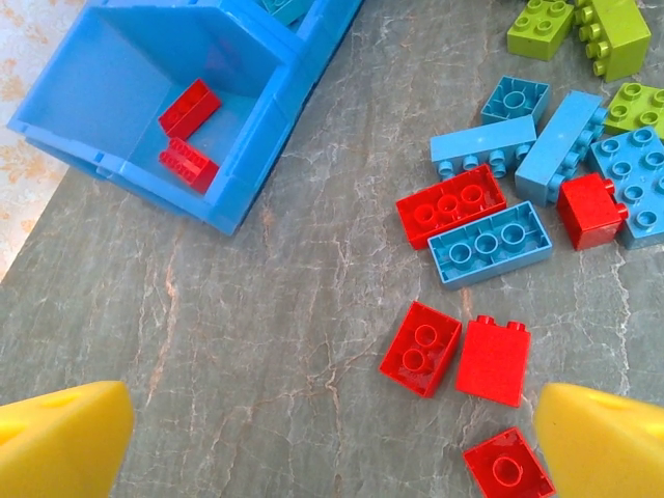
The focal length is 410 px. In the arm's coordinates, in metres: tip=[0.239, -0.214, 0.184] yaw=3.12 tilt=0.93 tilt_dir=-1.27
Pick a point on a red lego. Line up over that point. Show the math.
Red lego: at (418, 357)
Where the gripper would land: (452, 416)
Offset right in the image: about -0.014 m
Offset up in the image: about 0.033 m
Image right, in the arm's axes = (cos(yaw), sin(yaw)) = (cos(3.12), sin(3.12)) = (-1.000, 0.022)
Image up, in the arm's axes = (-sin(yaw), cos(yaw)) = (-0.022, -1.000)
Move = offset right * image right + offset up * image up = -0.014 * (-1.000, 0.022) + 0.033 * (-0.022, -1.000) = (0.013, -0.033) m
Target = tip + move = (0.239, -0.214) + (0.013, -0.033) = (0.252, -0.247) m
Distance to move = sqrt(0.013^2 + (-0.033)^2) = 0.035 m
Lined up to begin with (within 0.02 m)? 0.035 >= 0.02, so no
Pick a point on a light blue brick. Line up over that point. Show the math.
Light blue brick: at (505, 241)
Where the gripper would land: (452, 416)
Offset right in the image: about 0.046 m
Offset up in the image: about 0.093 m
Image right, in the arm's axes = (cos(yaw), sin(yaw)) = (cos(3.12), sin(3.12)) = (-1.000, 0.022)
Image up, in the arm's axes = (-sin(yaw), cos(yaw)) = (-0.022, -1.000)
Move = offset right * image right + offset up * image up = 0.046 * (-1.000, 0.022) + 0.093 * (-0.022, -1.000) = (-0.048, -0.092) m
Target = tip + move = (0.239, -0.214) + (-0.048, -0.092) = (0.191, -0.306) m
Distance to move = sqrt((-0.048)^2 + (-0.092)^2) = 0.104 m
Lined up to begin with (within 0.02 m)? 0.104 >= 0.02, so no
